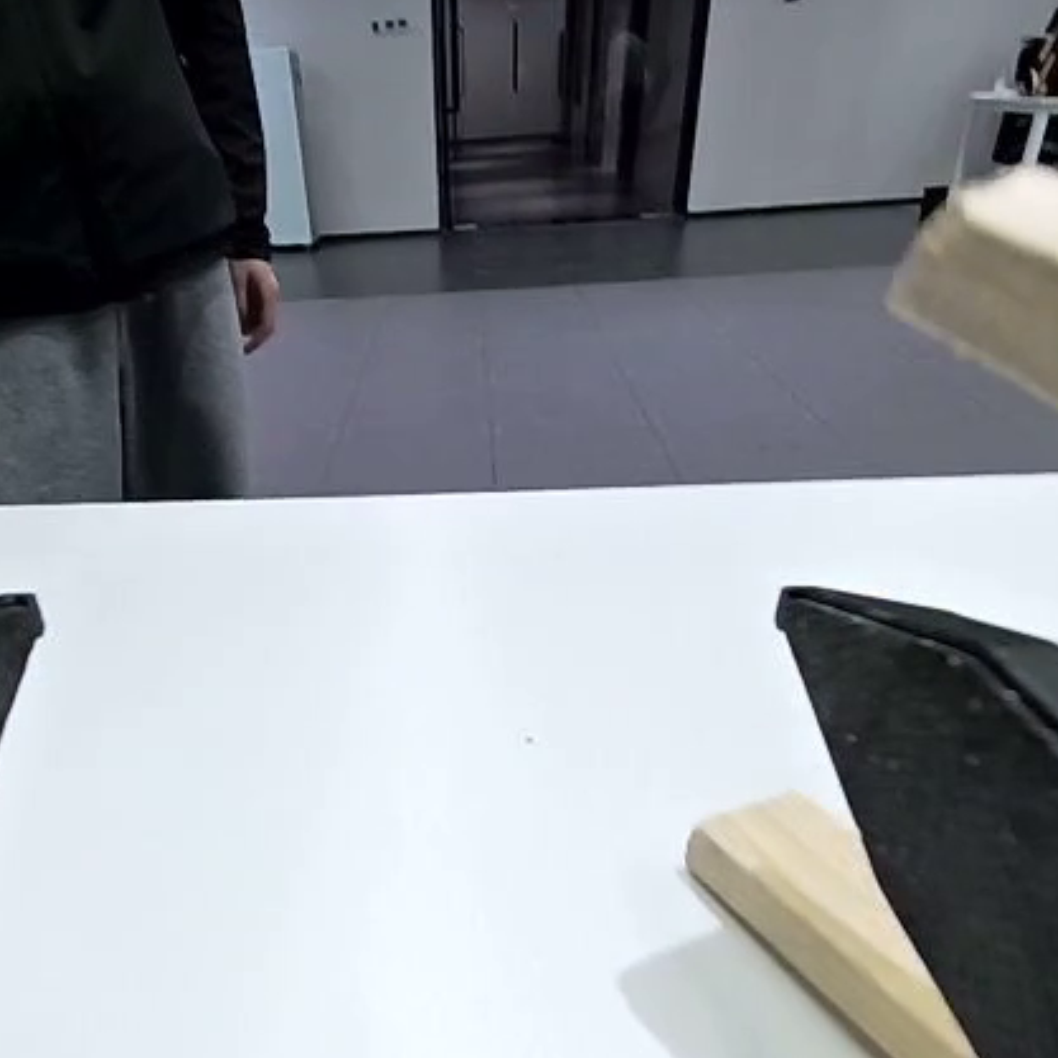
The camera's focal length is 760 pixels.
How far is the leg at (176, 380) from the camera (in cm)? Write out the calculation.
Actual size: about 11.2 cm
Edges: (124, 382), (241, 379)
Apparent size = sqrt((241 - 124)^2 + (382 - 379)^2) = 117 px
Distance from the camera = focal length * actual size / apparent size = 760 * 11.2 / 117 = 72.8 cm
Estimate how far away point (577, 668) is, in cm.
35.5
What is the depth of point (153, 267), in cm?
69.3
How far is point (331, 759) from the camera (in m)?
0.312
